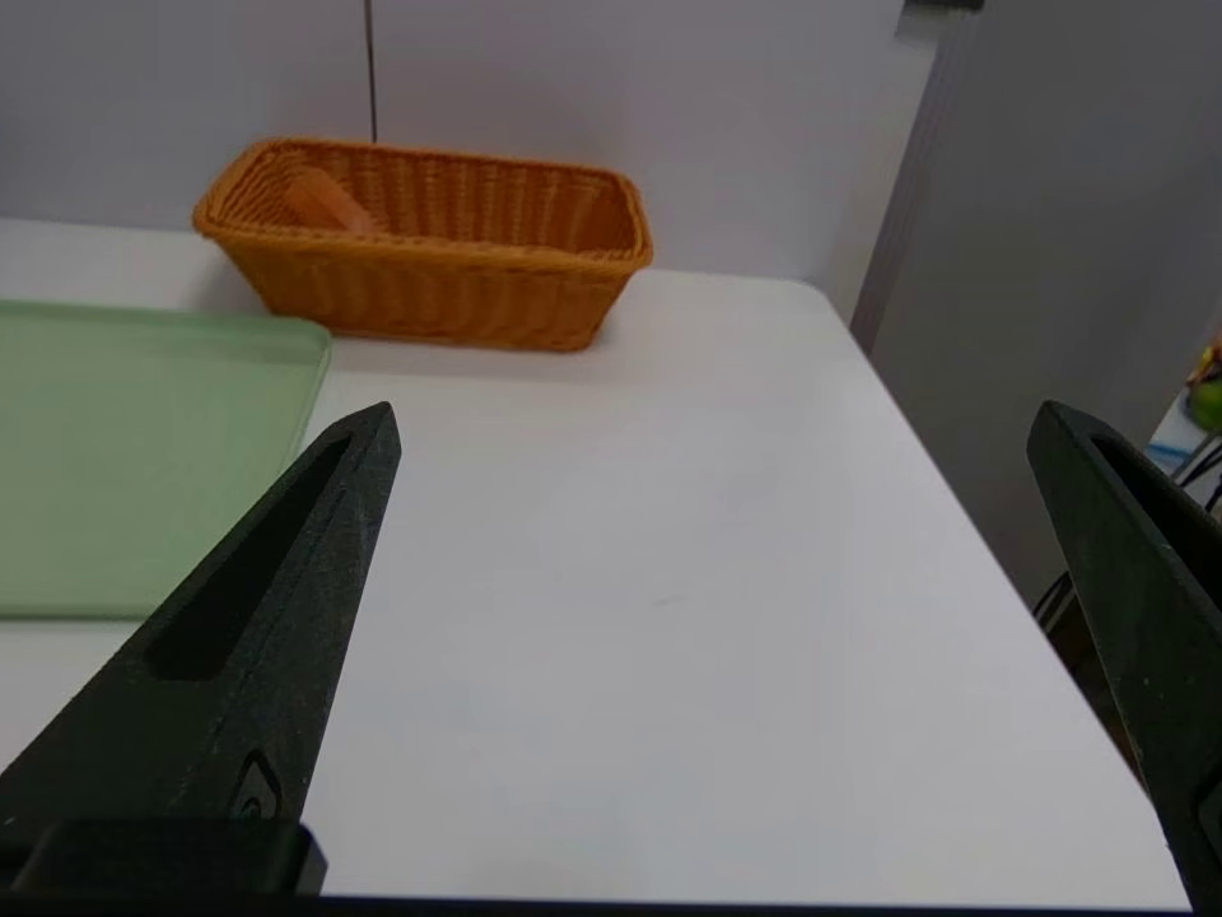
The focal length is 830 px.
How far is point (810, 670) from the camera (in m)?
0.389
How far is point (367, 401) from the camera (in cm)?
51.1
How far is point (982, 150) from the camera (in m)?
0.801
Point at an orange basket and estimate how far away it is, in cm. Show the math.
Position in the image: (430, 298)
Edges: (192, 220), (640, 271)
Span in pixels = √((640 - 192)² + (271 - 220)²) = 451 px
True span ≈ 27.1 cm
Distance = focal length × true span / span in pixels = 830 × 27.1 / 451 = 49.9 cm
